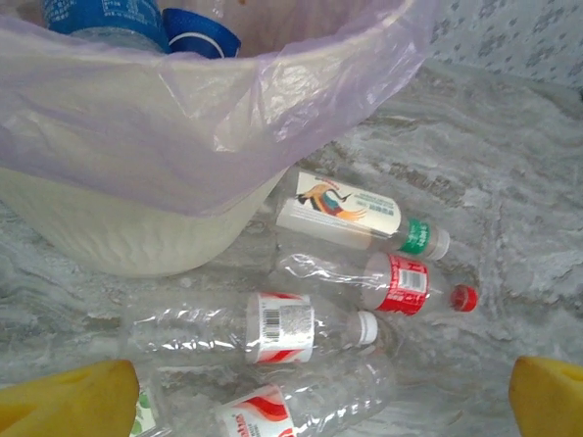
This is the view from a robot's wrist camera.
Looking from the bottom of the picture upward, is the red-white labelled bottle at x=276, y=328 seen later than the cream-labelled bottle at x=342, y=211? No.
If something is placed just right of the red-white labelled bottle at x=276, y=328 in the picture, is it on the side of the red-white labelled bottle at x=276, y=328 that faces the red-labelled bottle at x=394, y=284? Yes.
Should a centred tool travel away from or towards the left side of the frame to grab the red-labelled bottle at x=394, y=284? Away from.
